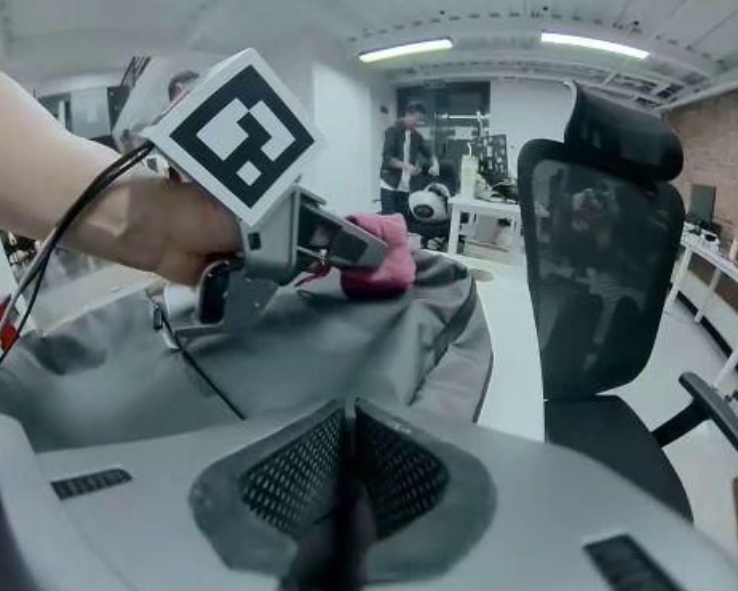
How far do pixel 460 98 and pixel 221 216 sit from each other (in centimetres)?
529.9

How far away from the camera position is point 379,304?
0.749 ft

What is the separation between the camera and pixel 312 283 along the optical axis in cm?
25.6

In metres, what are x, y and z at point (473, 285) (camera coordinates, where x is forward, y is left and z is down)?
(0.226, -0.102, -0.010)

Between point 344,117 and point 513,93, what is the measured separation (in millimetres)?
3032

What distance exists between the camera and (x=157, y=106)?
286.9cm

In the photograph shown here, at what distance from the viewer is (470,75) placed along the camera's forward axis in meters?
3.061

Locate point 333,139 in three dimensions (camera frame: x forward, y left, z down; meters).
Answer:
(2.952, 0.471, -2.163)

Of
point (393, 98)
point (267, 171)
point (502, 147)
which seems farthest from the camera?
point (393, 98)

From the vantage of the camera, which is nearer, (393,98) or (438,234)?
(438,234)

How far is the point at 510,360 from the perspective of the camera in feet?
0.811

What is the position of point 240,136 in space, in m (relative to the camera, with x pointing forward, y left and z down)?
(0.091, 0.059, -0.075)

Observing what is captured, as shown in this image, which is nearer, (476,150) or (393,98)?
(476,150)

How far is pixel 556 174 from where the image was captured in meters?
0.354

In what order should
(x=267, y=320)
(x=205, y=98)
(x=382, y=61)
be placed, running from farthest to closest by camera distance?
1. (x=382, y=61)
2. (x=267, y=320)
3. (x=205, y=98)

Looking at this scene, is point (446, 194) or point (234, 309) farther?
point (446, 194)

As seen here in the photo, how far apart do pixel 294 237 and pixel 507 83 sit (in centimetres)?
527.7

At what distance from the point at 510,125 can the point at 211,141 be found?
511.5 cm

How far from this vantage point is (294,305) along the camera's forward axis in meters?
0.222

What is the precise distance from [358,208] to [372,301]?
13.043 ft

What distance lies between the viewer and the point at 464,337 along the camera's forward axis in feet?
0.656

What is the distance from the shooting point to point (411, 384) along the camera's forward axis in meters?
0.153

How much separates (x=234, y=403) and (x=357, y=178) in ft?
13.203
